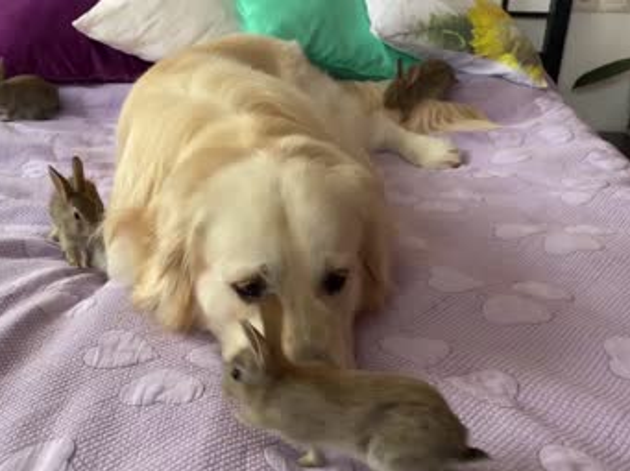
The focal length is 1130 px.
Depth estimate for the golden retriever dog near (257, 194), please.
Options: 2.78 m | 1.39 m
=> 1.39 m
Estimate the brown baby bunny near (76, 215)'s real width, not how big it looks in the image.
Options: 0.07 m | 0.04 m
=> 0.07 m
